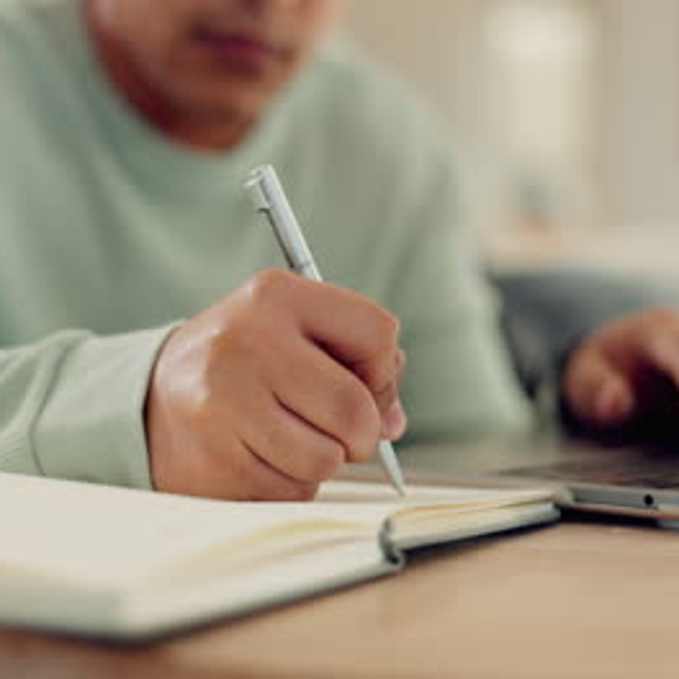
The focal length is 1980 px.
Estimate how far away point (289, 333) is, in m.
0.682
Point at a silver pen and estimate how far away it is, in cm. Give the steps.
Position in the image: (302, 266)
Endpoints: (258, 168), (405, 492)
Size in the image = sqrt((405 - 258)^2 + (492 - 168)^2) = 356 px
Real size: about 13.0 cm
Depth = focal length * real size / size in the image = 1980 * 13.0 / 356 = 72.3 cm
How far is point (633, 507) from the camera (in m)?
0.720
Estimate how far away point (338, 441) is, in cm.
69.0
